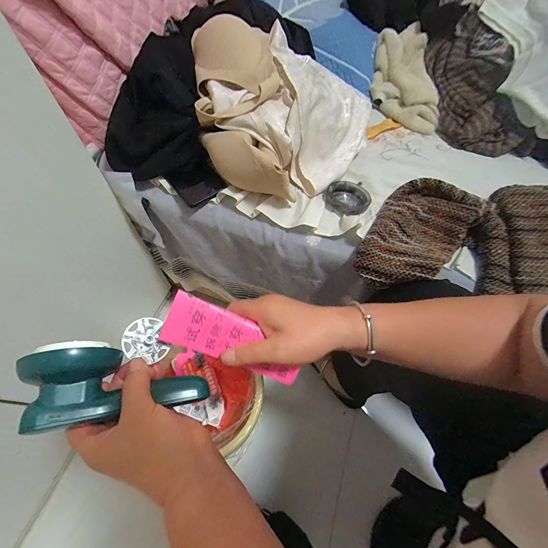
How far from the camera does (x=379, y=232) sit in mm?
439

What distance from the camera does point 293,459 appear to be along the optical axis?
2.215 feet

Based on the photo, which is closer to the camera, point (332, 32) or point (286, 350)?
point (286, 350)

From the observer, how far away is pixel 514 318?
0.952 ft

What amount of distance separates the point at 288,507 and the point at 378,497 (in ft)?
0.658

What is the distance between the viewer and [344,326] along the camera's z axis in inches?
10.47

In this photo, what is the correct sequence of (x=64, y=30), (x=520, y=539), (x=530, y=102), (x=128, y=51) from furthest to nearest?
(x=530, y=102)
(x=128, y=51)
(x=64, y=30)
(x=520, y=539)

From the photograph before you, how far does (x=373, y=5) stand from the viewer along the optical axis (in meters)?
0.866

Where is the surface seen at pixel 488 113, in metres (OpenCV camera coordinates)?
(0.501, -0.374, 0.656)

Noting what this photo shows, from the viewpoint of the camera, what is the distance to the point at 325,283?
1.661 feet

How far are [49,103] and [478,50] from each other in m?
1.011

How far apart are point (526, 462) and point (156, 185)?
0.584m

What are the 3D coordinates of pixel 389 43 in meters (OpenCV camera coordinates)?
(0.300, -0.597, 0.727)

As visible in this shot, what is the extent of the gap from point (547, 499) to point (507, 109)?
2.610 feet

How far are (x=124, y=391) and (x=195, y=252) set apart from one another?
34.5cm

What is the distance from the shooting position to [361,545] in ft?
1.858

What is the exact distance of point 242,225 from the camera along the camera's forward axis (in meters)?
0.477

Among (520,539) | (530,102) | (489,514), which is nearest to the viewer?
(520,539)

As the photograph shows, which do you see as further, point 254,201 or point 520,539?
point 254,201

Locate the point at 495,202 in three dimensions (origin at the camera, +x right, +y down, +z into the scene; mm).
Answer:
(364, -118, 461)

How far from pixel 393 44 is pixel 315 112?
481mm

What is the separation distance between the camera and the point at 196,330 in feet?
0.900

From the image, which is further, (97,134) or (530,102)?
(530,102)
